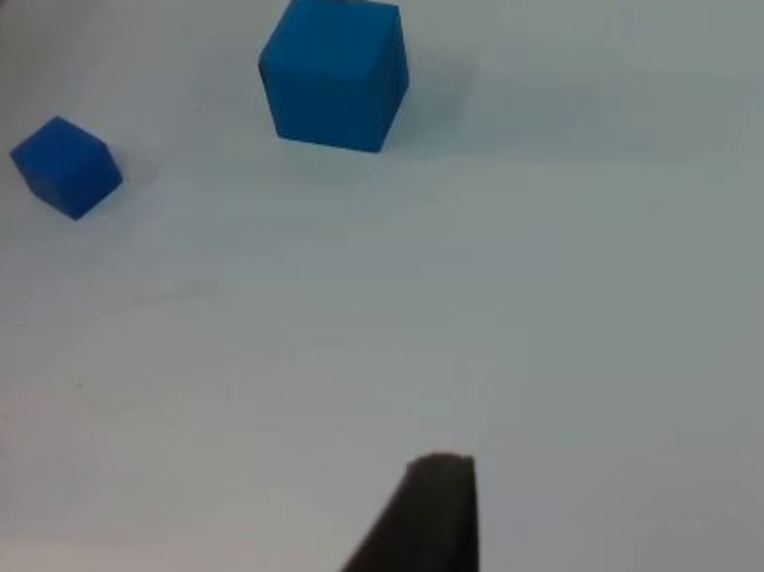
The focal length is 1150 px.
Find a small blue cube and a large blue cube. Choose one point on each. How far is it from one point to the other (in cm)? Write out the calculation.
Small blue cube: pixel (65, 168), depth ≈ 49.6 cm
Large blue cube: pixel (333, 73), depth ≈ 49.6 cm
Offset in the image plane ≈ 12.0 cm
Depth offset = 49.6 − 49.6 = 0.0 cm
Distance = √(offset in the image plane² + depth offset²) = √(12.0² + 0.0²) = 12.0 cm
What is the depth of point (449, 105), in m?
0.552
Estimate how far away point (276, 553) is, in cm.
41.0
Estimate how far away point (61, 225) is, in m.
0.511
